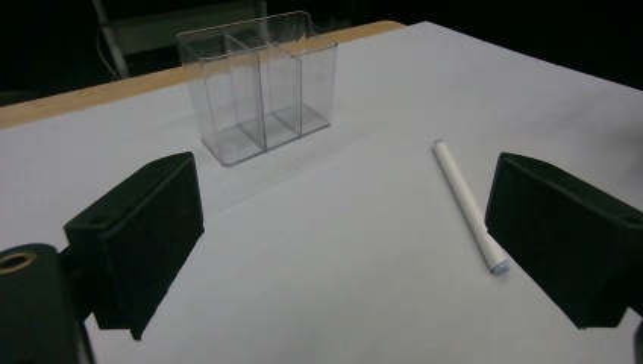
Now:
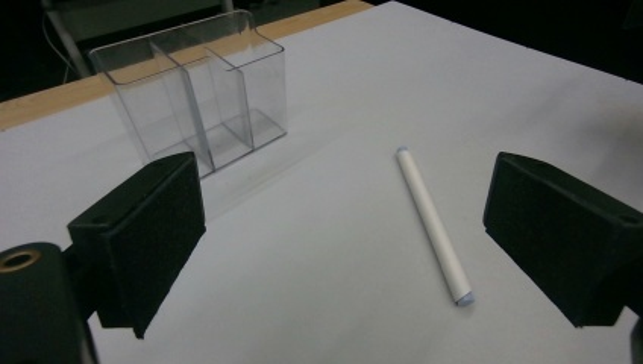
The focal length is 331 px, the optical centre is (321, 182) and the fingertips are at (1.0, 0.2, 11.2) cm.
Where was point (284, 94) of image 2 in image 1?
[332, 87]
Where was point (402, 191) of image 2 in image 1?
[438, 178]
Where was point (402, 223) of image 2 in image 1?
[439, 204]
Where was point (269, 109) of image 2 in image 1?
[315, 103]
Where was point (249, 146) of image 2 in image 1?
[297, 132]
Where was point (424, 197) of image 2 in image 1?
[460, 181]
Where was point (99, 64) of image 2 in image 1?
[184, 46]
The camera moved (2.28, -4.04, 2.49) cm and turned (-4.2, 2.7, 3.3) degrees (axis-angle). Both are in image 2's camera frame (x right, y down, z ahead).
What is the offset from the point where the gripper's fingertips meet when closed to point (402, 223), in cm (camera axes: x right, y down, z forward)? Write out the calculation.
Match in image 1: (439, 204)
Lens distortion: small
Without the rotation = (439, 204) rotated by (4.2, -2.7, -3.3) degrees = (422, 173)
Parallax in y = 173 - 223 = -50 px
Pixels from centre = 173 - 182 = -9 px
Depth = (focal length * move down - pixels from centre * move ahead) / parallax = (331 * (-4.04) - (-9) * 2.49) / (-50) = (-1337.24 - (-22.41)) / (-50) = -1314.83 / (-50) = 26.3 cm
Right of the camera = (x - centre x) * depth / focal length = (402 - 321) * 26.3 / 331 = 6.4 cm
Down from the camera = (y - centre y) * depth / focal length = (223 - 182) * 26.3 / 331 = 3.3 cm
Offset = (right, down, depth) - fingertips = (6.4, 3.3, 26.3) - (1.0, 0.2, 11.2) = (5.4, 3.1, 15.1) cm
Between the fingers? no
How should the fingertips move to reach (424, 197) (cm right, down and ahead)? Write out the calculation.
Match in image 1: (460, 181)
Lens distortion: small
Without the rotation = (460, 181) rotated by (4.2, -2.7, -3.3) degrees = (442, 149)
Parallax in y = 149 - 197 = -48 px
Pixels from centre = 149 - 182 = -33 px
Depth = (focal length * move down - pixels from centre * move ahead) / parallax = (331 * (-4.04) - (-33) * 2.49) / (-48) = (-1337.24 - (-82.17)) / (-48) = -1255.07 / (-48) = 26.1 cm
Right of the camera = (x - centre x) * depth / focal length = (424 - 321) * 26.1 / 331 = 8.1 cm
Down from the camera = (y - centre y) * depth / focal length = (197 - 182) * 26.1 / 331 = 1.2 cm
Offset = (right, down, depth) - fingertips = (8.1, 1.2, 26.1) - (1.0, 0.2, 11.2) = (7.1, 1.0, 14.9) cm
Between the fingers? no
